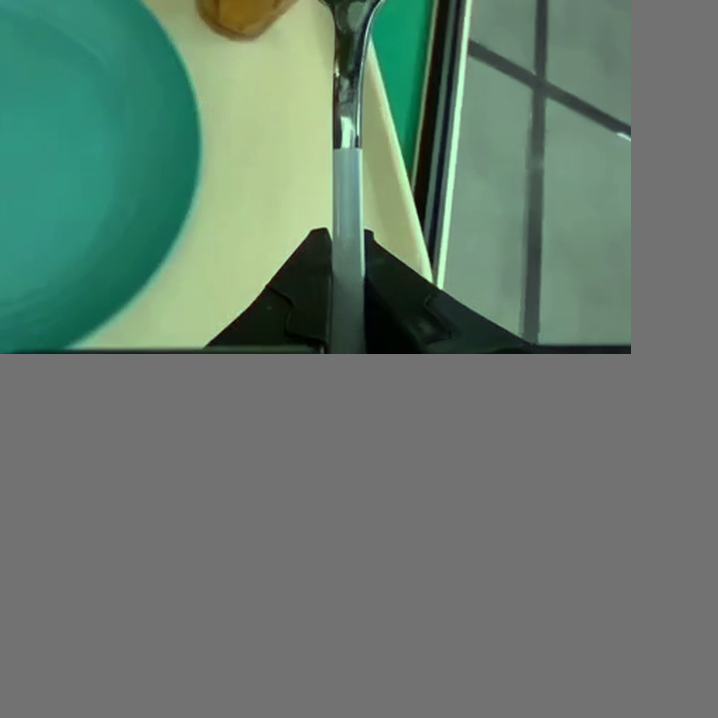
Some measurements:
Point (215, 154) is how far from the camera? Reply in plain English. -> Point (215, 154) lies at roughly 31.6 centimeters from the camera.
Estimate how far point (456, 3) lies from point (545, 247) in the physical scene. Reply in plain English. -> Measured point to point, point (545, 247) and point (456, 3) are 144.3 centimeters apart.
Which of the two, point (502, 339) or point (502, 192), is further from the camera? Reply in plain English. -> For point (502, 339) versus point (502, 192), the deeper object is point (502, 192).
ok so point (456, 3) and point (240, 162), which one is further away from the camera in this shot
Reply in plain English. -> In this photo, of point (456, 3) and point (240, 162), the more distant one is point (456, 3).
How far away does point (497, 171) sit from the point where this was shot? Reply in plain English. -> As far as I can tell, point (497, 171) is 163.5 centimeters from the camera.
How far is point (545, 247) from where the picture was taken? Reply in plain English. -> The estimated depth of point (545, 247) from the camera is 165.3 centimeters.
